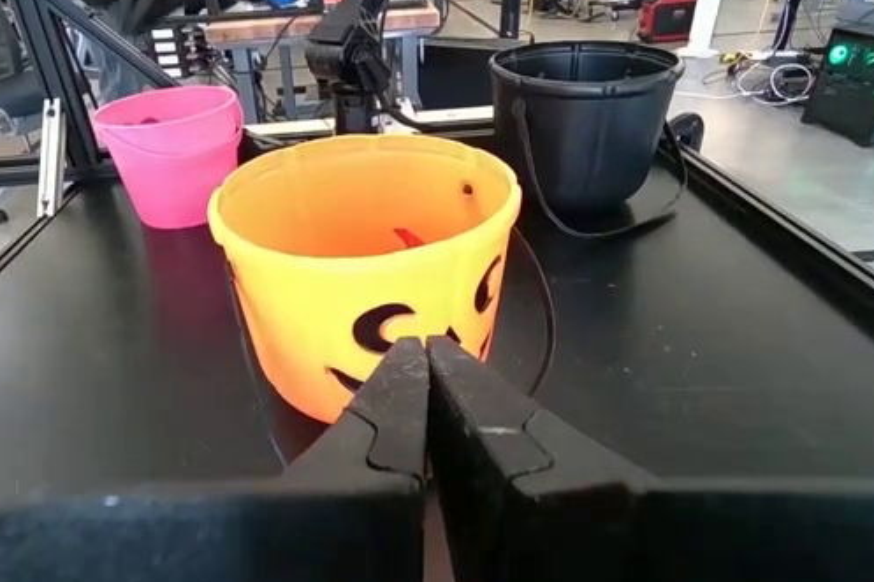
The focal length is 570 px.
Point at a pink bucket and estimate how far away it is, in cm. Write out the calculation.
Pixel: (148, 127)
Opposite edges: (97, 132), (241, 114)
Apparent size = sqrt((241 - 97)**2 + (132 - 114)**2) = 145 px
True size ~ 13.9 cm
Distance from the camera = focal length * true size / apparent size = 570 * 13.9 / 145 = 54.6 cm
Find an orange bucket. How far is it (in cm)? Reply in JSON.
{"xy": [363, 220], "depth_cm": 41.0}
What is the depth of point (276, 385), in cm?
35.9
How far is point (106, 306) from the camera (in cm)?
48.5
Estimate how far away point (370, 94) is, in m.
0.695
